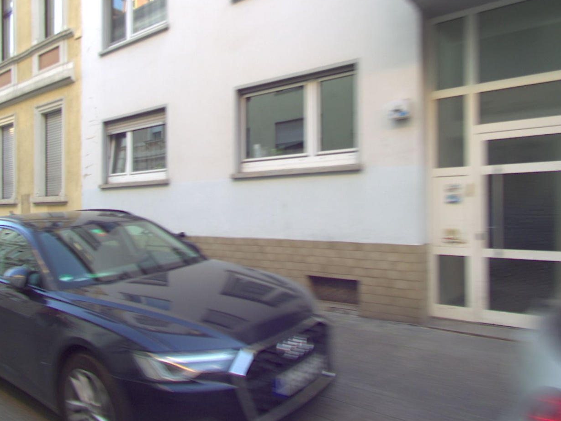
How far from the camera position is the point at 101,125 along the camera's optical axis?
902 cm

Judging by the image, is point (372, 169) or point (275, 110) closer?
point (372, 169)

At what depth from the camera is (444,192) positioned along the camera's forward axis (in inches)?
224

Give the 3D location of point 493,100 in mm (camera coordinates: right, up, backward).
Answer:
(2341, 1198, -5451)

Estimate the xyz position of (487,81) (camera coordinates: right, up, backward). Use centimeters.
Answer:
(233, 143, -557)

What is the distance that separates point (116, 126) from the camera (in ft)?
29.3

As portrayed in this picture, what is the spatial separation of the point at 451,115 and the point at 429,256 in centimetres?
170

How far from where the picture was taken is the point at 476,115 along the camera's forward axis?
547 centimetres

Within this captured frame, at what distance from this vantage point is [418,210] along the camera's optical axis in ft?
18.1

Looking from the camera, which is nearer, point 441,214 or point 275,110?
point 441,214

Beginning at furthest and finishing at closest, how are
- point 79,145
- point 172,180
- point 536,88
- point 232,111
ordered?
point 79,145 > point 172,180 > point 232,111 > point 536,88

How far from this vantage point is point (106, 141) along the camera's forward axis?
9.00 meters

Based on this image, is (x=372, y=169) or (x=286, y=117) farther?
(x=286, y=117)

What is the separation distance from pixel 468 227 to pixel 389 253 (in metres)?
0.89

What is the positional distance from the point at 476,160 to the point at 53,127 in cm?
927

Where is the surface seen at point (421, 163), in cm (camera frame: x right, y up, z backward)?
(159, 52, -548)

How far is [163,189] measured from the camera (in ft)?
26.0

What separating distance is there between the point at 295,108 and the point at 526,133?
5401 millimetres

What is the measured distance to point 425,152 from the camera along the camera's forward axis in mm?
5460

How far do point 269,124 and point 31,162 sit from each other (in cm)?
611

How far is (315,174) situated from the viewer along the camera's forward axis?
6.23 metres

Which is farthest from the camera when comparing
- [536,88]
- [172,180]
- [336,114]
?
[336,114]

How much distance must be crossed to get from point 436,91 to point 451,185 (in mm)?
1093
